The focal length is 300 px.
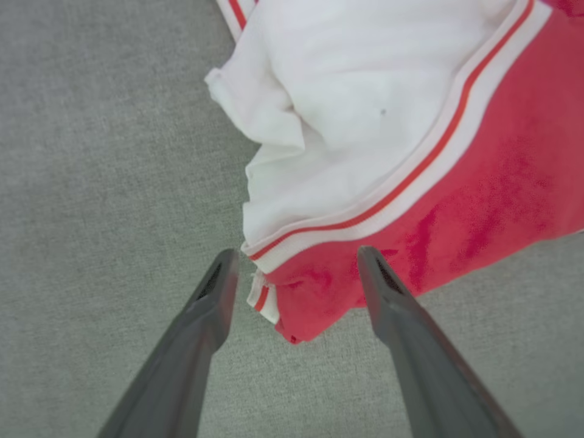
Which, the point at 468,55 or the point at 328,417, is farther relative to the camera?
the point at 328,417

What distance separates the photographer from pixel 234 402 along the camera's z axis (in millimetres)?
160

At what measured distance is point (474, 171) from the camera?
122 millimetres

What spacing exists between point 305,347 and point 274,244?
0.207ft

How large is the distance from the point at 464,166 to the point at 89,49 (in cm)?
17.6

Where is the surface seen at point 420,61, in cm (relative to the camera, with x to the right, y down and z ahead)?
(5.1, -6.2, 11.3)

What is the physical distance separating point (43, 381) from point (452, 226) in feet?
0.721

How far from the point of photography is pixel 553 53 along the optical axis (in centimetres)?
11.5

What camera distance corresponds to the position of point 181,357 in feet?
0.217

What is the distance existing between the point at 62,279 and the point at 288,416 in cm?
13.5

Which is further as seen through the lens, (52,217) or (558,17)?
(52,217)

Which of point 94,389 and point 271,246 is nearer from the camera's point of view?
point 271,246

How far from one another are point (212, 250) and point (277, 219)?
0.043m

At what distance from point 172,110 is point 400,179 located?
0.105m

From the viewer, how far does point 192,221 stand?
142mm

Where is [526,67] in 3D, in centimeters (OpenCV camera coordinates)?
(9.7, -6.3, 11.5)

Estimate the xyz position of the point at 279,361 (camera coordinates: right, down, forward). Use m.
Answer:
(-0.006, 0.072, 0.154)

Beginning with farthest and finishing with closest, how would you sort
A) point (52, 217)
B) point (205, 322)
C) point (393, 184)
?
point (52, 217) → point (393, 184) → point (205, 322)

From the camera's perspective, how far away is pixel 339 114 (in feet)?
0.368

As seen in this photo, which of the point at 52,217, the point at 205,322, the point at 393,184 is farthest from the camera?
the point at 52,217

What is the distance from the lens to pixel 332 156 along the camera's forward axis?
0.385 feet

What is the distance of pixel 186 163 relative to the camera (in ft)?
0.455

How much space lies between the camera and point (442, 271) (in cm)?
13.2
